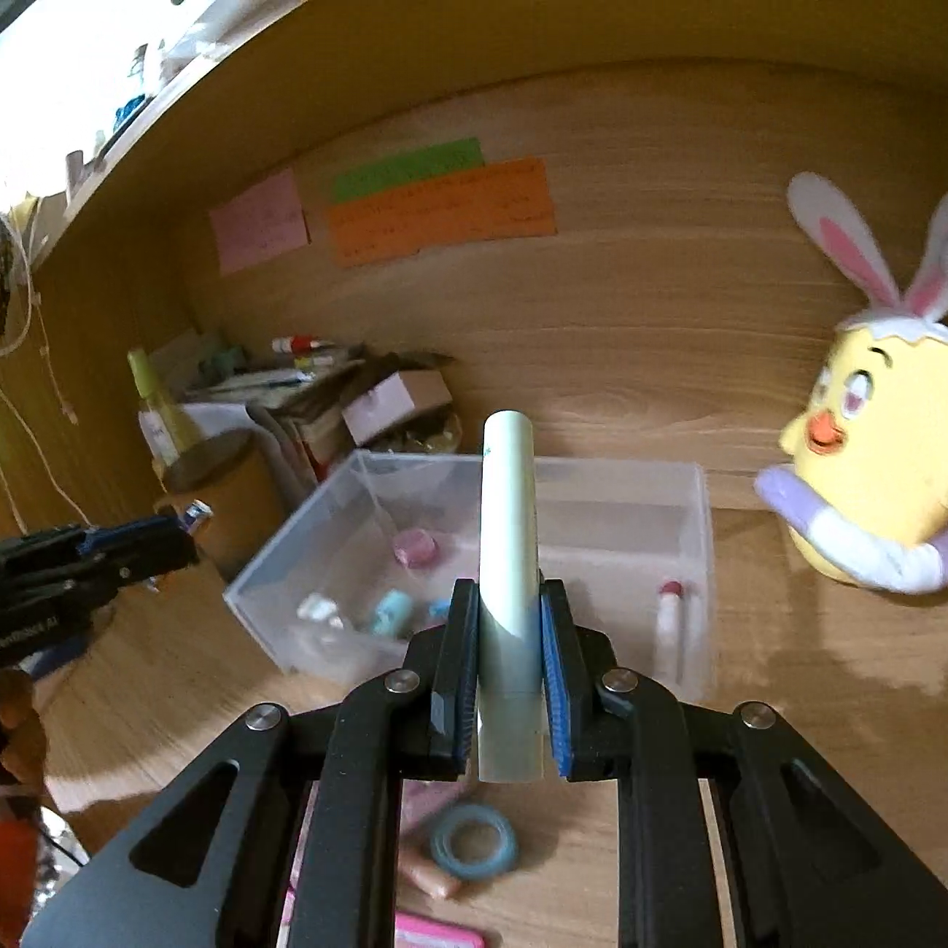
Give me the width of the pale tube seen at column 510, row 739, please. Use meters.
0.015 meters
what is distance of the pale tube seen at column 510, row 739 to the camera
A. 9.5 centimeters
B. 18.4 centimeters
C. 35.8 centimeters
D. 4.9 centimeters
A
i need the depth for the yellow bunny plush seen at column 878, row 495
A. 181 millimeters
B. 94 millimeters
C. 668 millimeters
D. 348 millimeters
A
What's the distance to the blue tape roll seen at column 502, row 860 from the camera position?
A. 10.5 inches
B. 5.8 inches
B
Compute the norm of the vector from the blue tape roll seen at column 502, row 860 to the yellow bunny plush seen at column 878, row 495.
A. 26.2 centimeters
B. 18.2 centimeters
A
